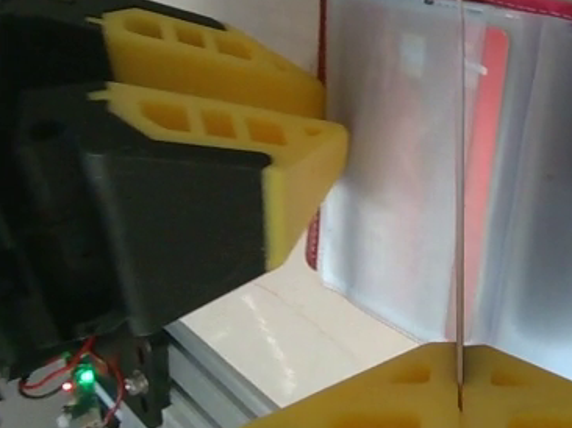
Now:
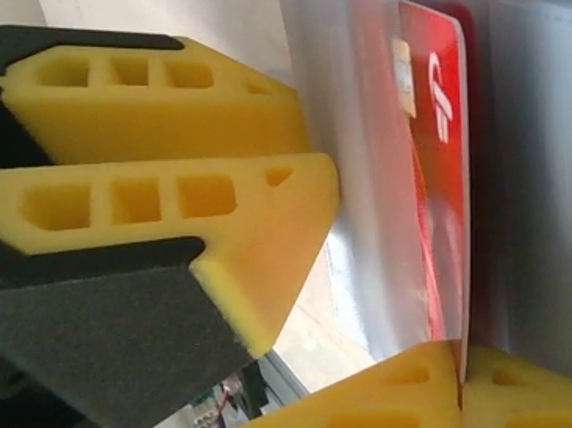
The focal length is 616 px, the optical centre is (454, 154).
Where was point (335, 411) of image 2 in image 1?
on the gripper
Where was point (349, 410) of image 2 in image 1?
on the gripper
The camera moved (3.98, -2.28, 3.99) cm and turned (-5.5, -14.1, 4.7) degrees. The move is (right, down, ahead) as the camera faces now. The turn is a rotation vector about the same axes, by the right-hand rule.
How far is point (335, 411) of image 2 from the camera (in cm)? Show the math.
Same point in image 1: it moves with the camera, so can't triangulate
Estimated depth ≈ 7.0 cm
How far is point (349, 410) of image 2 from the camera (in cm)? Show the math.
Same point in image 1: it moves with the camera, so can't triangulate
Estimated depth ≈ 7.1 cm
